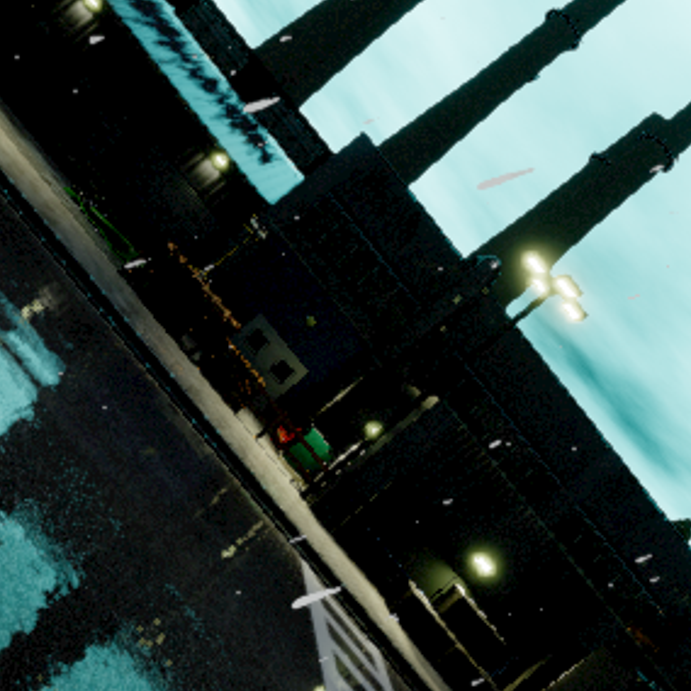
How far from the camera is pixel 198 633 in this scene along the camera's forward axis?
8.80 metres

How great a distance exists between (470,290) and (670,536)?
13345 mm

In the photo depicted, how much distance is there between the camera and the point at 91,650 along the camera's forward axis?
21.0ft

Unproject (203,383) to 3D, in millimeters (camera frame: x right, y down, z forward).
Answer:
(-4042, 993, 21645)

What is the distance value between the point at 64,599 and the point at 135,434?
595 cm

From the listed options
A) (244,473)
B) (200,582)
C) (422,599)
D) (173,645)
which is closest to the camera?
(173,645)

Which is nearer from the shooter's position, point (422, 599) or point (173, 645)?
point (173, 645)

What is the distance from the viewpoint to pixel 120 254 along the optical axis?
2621 cm

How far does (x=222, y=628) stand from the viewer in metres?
9.65

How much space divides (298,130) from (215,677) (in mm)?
35146

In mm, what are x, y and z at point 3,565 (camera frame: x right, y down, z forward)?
(-2692, 1704, 6072)

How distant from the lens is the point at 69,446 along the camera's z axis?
9.28 m

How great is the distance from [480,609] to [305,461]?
23.2 ft

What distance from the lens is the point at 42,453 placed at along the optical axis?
8.37 m

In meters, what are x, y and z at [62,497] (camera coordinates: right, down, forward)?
(-2.96, 1.55, 8.02)

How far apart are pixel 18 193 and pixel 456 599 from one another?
15747mm

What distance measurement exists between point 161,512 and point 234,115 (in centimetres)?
2727

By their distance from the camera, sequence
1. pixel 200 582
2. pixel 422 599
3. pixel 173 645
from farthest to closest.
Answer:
pixel 422 599, pixel 200 582, pixel 173 645

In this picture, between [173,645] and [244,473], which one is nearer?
[173,645]

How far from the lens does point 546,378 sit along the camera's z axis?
31817 millimetres

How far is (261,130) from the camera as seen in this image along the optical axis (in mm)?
36761

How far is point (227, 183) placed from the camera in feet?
121
